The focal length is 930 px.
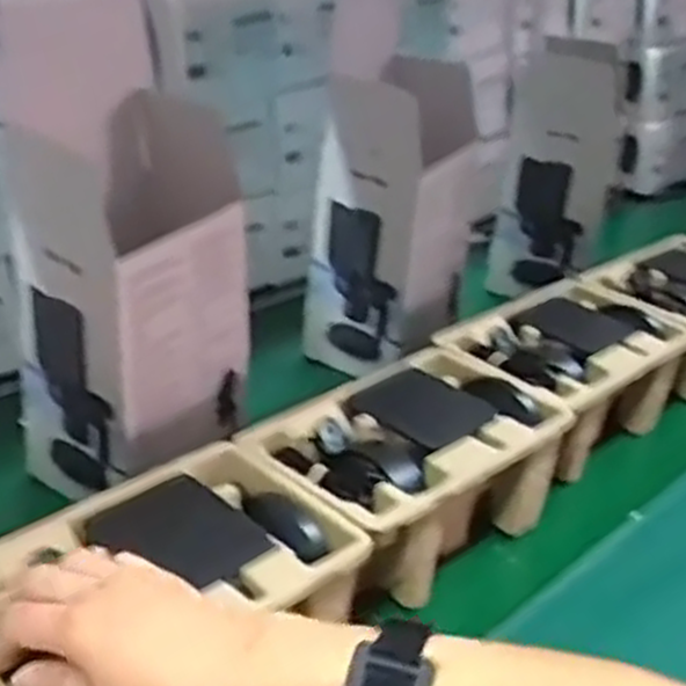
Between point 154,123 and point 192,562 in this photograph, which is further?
point 154,123

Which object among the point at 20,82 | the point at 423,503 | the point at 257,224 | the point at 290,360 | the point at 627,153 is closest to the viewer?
the point at 423,503

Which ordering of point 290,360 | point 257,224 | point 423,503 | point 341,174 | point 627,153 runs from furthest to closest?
1. point 627,153
2. point 257,224
3. point 290,360
4. point 341,174
5. point 423,503

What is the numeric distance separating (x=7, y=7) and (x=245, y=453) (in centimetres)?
44.7

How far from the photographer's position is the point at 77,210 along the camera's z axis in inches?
24.35

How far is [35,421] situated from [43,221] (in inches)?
6.94

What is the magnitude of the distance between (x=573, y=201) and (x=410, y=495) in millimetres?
590

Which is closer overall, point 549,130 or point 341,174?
point 341,174

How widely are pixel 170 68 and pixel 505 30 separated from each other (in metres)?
0.578

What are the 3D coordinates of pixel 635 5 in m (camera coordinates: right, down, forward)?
(0.484, -0.558, 1.526)

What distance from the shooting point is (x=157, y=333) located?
68.8cm

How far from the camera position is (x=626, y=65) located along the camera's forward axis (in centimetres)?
155.3

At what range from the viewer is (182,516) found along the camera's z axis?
1.897ft

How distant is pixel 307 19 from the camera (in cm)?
104.2

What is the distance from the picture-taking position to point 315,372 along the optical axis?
0.975 m

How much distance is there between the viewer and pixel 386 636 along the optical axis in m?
0.410

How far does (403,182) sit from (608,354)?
240 millimetres

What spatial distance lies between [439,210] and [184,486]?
40.7 centimetres

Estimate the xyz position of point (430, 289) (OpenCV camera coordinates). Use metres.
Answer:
(0.088, -0.054, 0.934)

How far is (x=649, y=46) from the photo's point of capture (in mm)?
1556

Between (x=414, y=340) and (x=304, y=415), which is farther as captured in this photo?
(x=414, y=340)

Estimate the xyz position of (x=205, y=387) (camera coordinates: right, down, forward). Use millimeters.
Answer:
(-110, 36, 748)

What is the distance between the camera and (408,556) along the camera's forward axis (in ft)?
2.077
